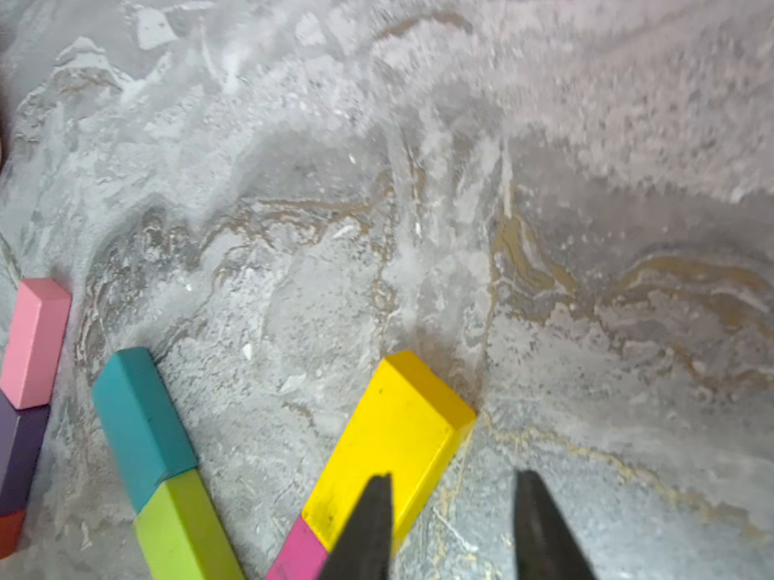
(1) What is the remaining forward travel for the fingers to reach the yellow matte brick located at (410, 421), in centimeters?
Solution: 3.9 cm.
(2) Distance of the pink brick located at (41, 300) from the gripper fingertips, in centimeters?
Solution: 27.4 cm.
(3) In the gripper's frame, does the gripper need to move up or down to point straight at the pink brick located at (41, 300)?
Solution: Down.
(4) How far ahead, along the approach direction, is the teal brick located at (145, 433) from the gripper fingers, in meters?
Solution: 0.080 m.
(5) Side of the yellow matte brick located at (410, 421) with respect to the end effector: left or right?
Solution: Left.
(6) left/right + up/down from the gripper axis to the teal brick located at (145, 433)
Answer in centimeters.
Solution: Left by 13.2 cm, down by 7.3 cm.
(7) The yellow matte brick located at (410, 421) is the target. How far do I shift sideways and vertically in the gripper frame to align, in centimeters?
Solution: Left by 1.5 cm, down by 2.1 cm.
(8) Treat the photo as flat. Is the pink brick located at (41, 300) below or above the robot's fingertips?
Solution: Above.
